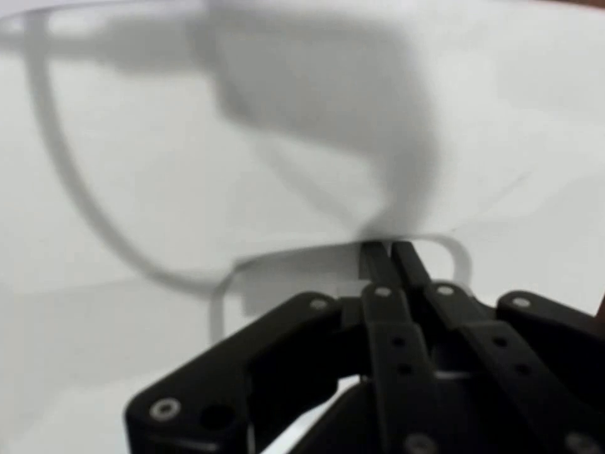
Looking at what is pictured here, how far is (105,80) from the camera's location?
13.3 centimetres

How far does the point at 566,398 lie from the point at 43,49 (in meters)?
0.15

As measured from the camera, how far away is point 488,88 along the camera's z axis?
0.15m

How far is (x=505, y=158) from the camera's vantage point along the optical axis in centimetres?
16.4

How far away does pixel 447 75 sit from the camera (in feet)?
0.48

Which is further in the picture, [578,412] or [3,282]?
[3,282]

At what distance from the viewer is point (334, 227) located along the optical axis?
167 mm

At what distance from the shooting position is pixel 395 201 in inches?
6.52

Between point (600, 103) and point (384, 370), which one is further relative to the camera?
point (600, 103)

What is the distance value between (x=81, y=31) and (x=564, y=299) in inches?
8.26

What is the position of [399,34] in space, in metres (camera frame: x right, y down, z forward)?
(0.029, -0.057, 0.138)

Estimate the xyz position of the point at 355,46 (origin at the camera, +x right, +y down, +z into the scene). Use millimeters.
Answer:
(16, -54, 138)

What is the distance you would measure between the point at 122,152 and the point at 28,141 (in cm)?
2.6

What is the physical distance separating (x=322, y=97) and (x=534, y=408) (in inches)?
4.04

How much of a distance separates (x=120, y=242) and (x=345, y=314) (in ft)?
0.27

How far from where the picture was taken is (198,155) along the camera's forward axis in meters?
0.15

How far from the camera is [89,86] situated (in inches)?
5.22

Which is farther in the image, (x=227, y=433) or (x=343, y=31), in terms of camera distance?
(x=343, y=31)

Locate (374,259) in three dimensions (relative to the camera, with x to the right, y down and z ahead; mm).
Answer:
(23, 11, 151)

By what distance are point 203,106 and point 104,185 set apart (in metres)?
0.04

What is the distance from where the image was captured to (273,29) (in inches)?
5.21
